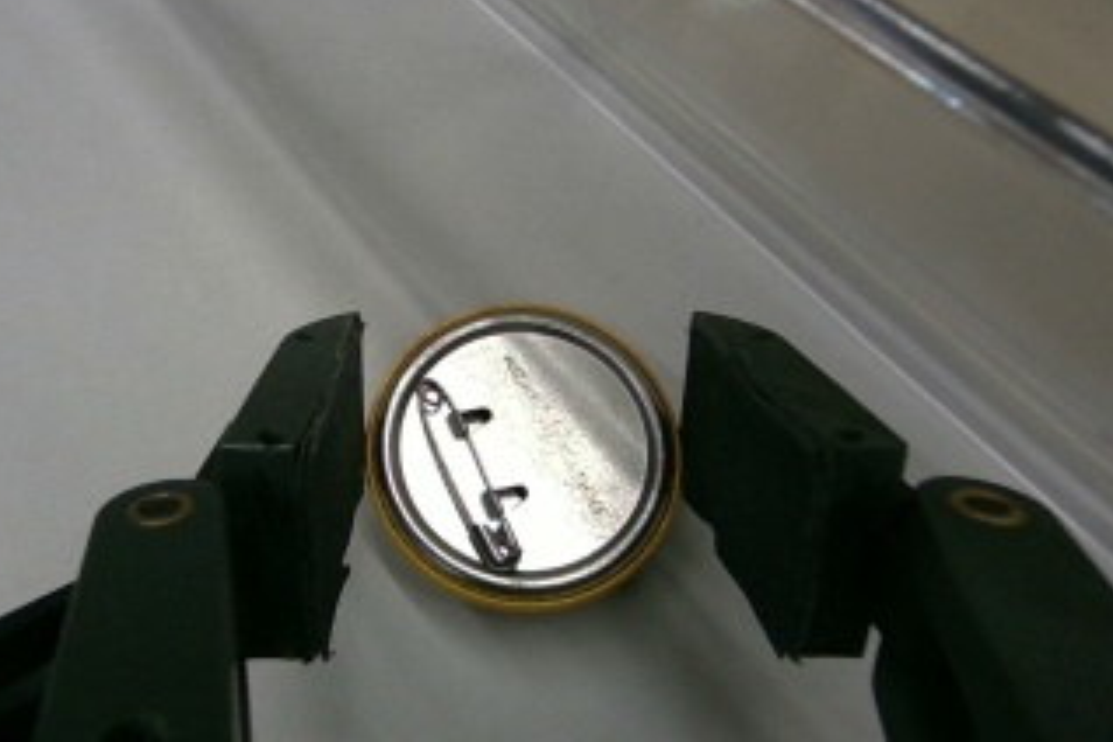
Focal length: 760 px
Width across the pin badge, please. Looks like 3.6 centimeters.
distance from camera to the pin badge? 8.8 centimeters or so.
